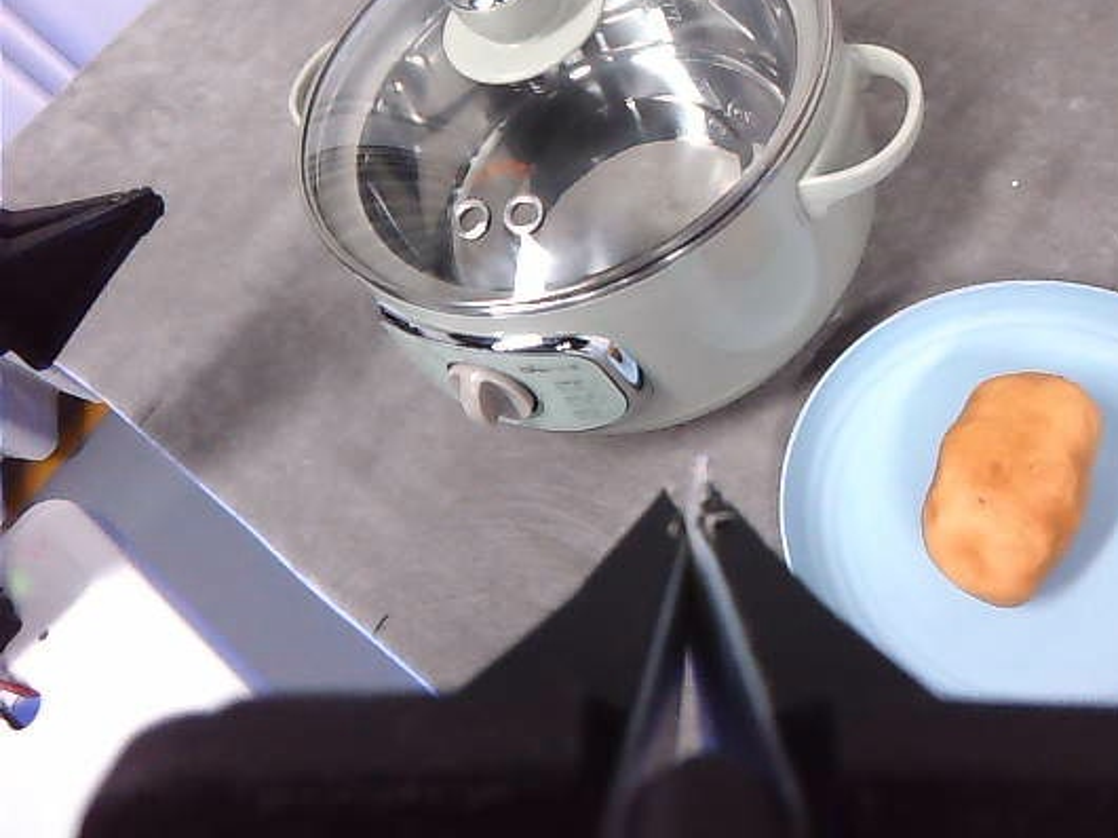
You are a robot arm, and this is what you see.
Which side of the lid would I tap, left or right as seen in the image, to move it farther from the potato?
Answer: right
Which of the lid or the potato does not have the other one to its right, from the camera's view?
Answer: the potato
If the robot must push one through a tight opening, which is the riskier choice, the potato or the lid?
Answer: the lid
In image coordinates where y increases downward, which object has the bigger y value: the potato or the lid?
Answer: the potato
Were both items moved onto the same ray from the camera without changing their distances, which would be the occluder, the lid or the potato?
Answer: the potato
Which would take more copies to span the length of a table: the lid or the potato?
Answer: the potato
